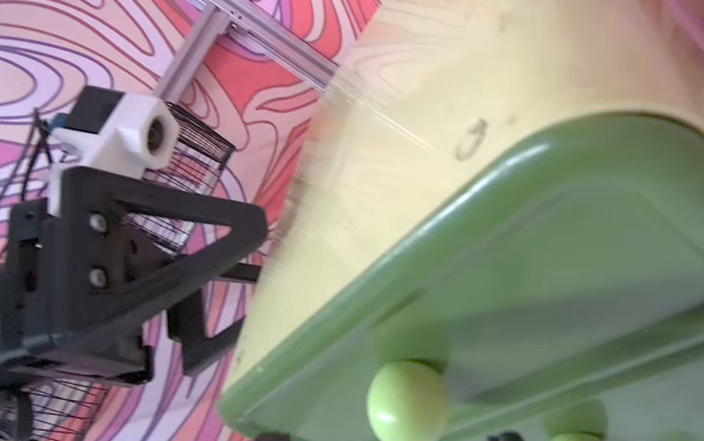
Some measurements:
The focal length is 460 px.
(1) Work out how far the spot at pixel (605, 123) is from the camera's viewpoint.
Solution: In this image, the depth of the spot at pixel (605, 123) is roughly 69 millimetres.
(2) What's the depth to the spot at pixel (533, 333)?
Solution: From where the picture was taken, the spot at pixel (533, 333) is about 111 millimetres away.
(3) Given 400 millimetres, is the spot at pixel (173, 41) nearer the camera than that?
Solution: no
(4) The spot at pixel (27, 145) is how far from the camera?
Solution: As far as I can tell, the spot at pixel (27, 145) is 573 millimetres from the camera.
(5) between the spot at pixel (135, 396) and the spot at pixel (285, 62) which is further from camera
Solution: Of the spot at pixel (135, 396) and the spot at pixel (285, 62), the one with the larger depth is the spot at pixel (285, 62).
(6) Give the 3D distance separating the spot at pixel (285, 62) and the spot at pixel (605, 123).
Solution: The distance from the spot at pixel (285, 62) to the spot at pixel (605, 123) is 661 millimetres.
